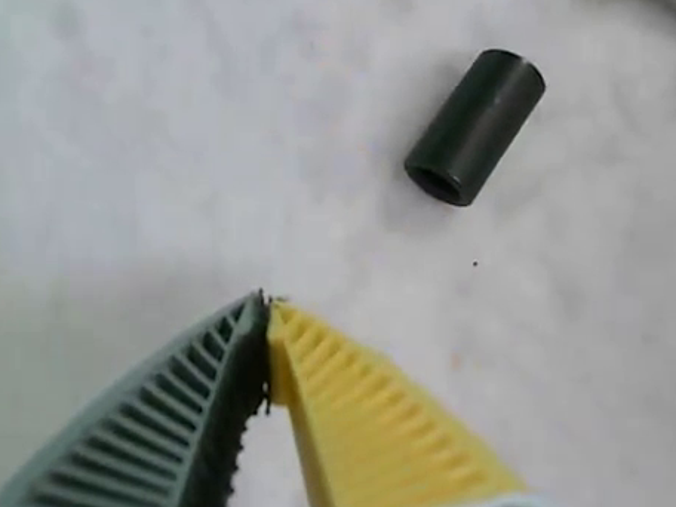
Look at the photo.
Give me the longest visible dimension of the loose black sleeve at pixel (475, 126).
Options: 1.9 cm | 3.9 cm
3.9 cm
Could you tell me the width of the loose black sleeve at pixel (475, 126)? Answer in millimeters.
18 mm
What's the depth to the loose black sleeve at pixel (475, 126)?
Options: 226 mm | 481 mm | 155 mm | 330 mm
155 mm
